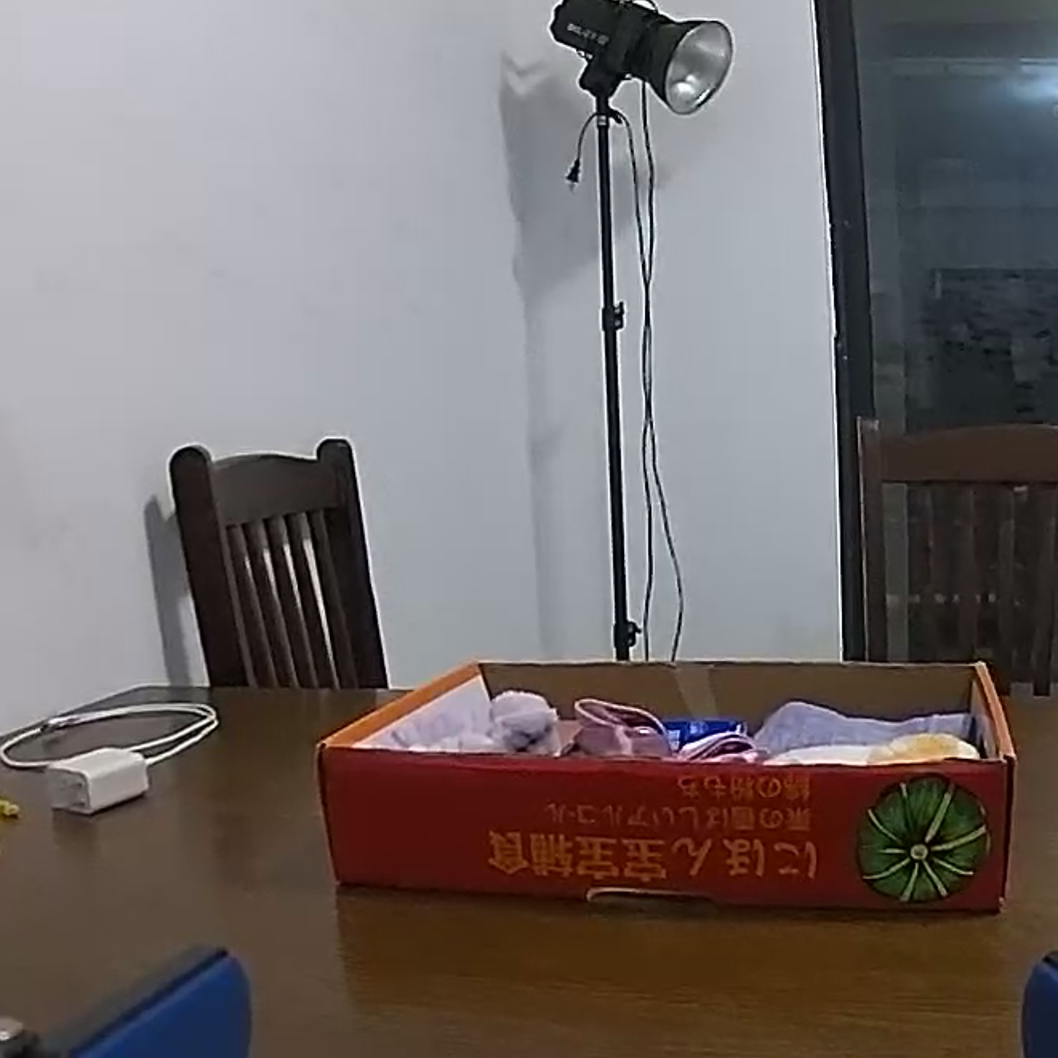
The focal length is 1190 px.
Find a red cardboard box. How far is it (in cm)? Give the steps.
Position in the image: (917, 836)
Endpoints: (320, 782), (1010, 788)
Span in pixels = √((1010 − 320)² + (788 − 782)²) = 690 px
Real span ≈ 31.5 cm
Distance = focal length × real span ÷ span in pixels = 1190 × 31.5 ÷ 690 = 54.3 cm
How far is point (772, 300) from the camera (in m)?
2.110
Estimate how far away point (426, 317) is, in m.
1.777
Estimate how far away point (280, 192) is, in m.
1.328
